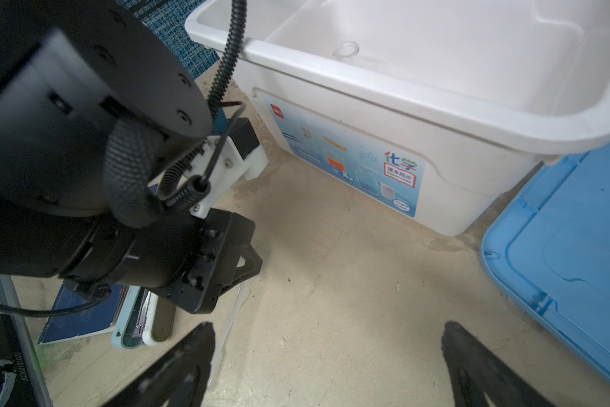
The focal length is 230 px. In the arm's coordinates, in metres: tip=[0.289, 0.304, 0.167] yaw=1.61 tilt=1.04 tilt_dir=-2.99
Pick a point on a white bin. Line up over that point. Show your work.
White bin: pixel (477, 88)
Where the gripper would land: (358, 352)
Offset right in the image: about 0.177 m
Offset up in the image: about 0.265 m
Image right, in the arm's axes = (cos(yaw), sin(yaw)) = (cos(1.61), sin(1.61)) = (-0.039, 0.999)
Image up, in the arm's axes = (-sin(yaw), cos(yaw)) = (-0.999, -0.039)
Move = offset right * image right + offset up * image up = 0.177 * (-0.039, 0.999) + 0.265 * (-0.999, -0.039) = (-0.272, 0.166) m
Goal = tip + move = (0.289, 0.304) + (-0.272, 0.166) = (0.017, 0.470) m
Length of the move = sqrt((-0.272)^2 + 0.166^2) = 0.319 m
Already lined up (within 0.02 m)? 0.319 >= 0.02, so no
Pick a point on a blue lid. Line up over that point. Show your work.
Blue lid: pixel (574, 245)
Where the gripper would land: (358, 352)
Offset right in the image: about 0.211 m
Offset up in the image: about 0.078 m
Image right, in the arm's axes = (cos(yaw), sin(yaw)) = (cos(1.61), sin(1.61)) = (-0.039, 0.999)
Image up, in the arm's axes = (-sin(yaw), cos(yaw)) = (-0.999, -0.039)
Move = offset right * image right + offset up * image up = 0.211 * (-0.039, 0.999) + 0.078 * (-0.999, -0.039) = (-0.086, 0.208) m
Goal = tip + move = (0.289, 0.304) + (-0.086, 0.208) = (0.203, 0.512) m
Length of the move = sqrt((-0.086)^2 + 0.208^2) = 0.225 m
Already lined up (within 0.02 m)? 0.225 >= 0.02, so no
